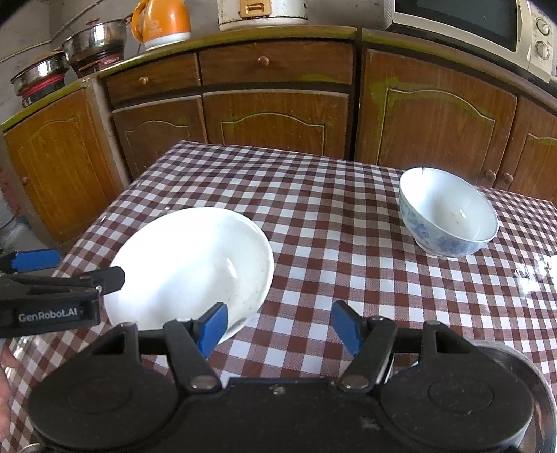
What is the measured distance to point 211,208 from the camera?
247 mm

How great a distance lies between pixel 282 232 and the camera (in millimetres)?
300

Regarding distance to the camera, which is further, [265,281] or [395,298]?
[395,298]

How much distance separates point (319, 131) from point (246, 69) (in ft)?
0.747

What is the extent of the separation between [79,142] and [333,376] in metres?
0.957

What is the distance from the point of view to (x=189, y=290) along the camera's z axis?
0.236 m

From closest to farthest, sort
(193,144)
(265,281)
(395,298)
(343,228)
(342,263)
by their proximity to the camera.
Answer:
(265,281) → (395,298) → (342,263) → (343,228) → (193,144)

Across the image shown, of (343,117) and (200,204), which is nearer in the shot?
(200,204)

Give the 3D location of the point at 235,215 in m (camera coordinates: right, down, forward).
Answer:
(-0.041, -0.027, 0.240)

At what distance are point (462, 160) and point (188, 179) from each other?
58.1cm

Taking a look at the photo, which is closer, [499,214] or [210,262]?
[210,262]

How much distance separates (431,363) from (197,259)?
0.752 ft

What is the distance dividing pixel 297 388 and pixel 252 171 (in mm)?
381

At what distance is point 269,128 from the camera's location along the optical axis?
58.6cm

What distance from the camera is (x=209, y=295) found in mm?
232

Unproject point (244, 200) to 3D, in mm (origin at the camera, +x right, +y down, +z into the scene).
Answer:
(-47, -59, 347)

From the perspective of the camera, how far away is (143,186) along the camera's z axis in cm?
37.6

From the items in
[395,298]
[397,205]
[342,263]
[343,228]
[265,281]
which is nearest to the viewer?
[265,281]

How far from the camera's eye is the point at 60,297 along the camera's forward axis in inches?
3.53

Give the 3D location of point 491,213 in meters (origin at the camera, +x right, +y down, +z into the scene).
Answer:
(0.247, -0.036, 0.226)

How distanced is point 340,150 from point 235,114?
0.272 meters

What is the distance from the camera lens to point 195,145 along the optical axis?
483 mm

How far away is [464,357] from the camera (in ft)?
0.183
